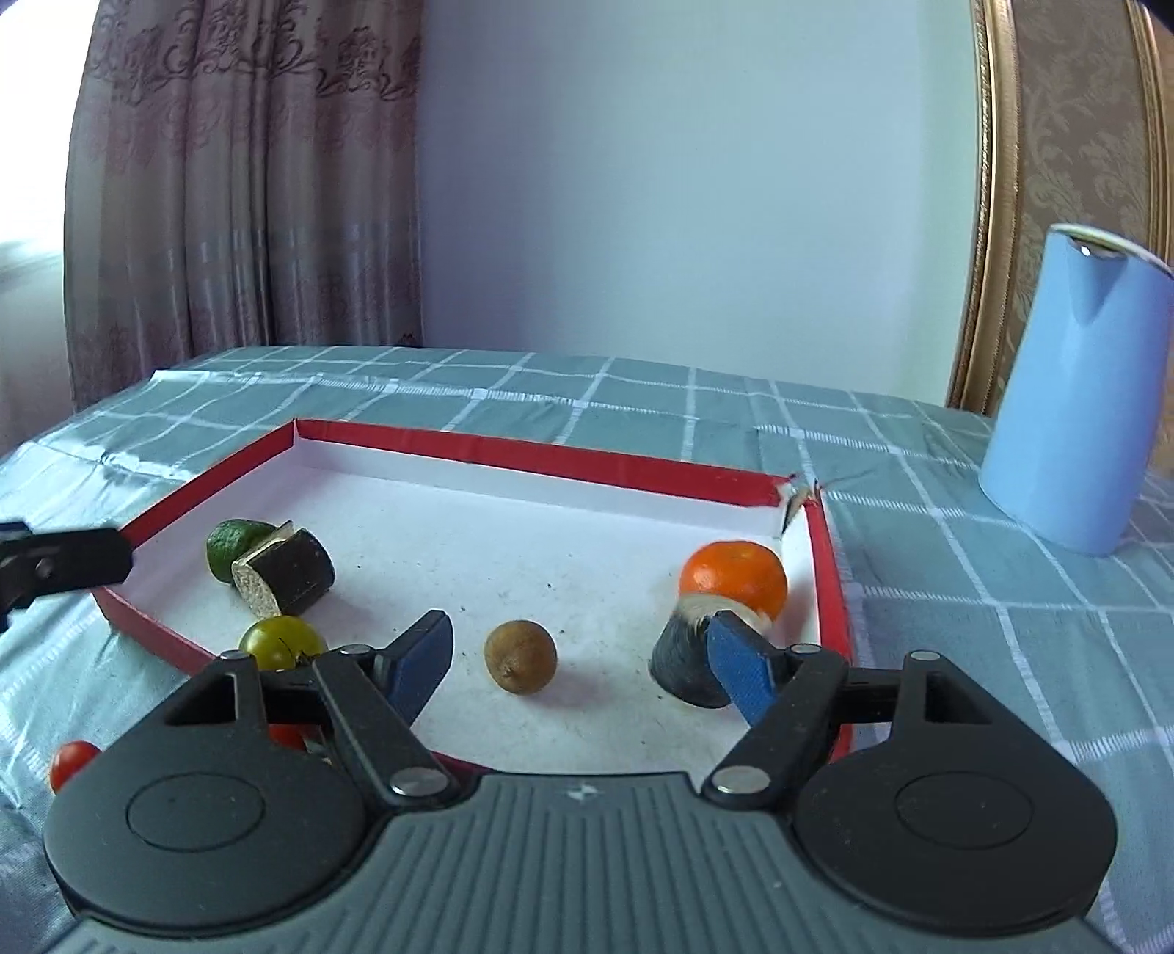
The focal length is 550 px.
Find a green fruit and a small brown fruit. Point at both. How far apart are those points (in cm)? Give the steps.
Green fruit: pixel (232, 544), depth ≈ 21.3 cm
Small brown fruit: pixel (519, 655), depth ≈ 18.0 cm
Offset across the image ≈ 14.1 cm
Depth offset = 21.3 − 18.0 = 3.3 cm
Distance = √(offset across the image² + depth offset²) = √(14.1² + 3.3²) = 14.5 cm
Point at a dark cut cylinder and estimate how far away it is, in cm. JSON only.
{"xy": [683, 661], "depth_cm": 17.6}
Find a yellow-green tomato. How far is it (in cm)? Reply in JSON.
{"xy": [283, 641], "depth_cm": 16.1}
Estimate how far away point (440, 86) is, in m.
1.030
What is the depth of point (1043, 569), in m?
0.258
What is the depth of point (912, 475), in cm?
37.0
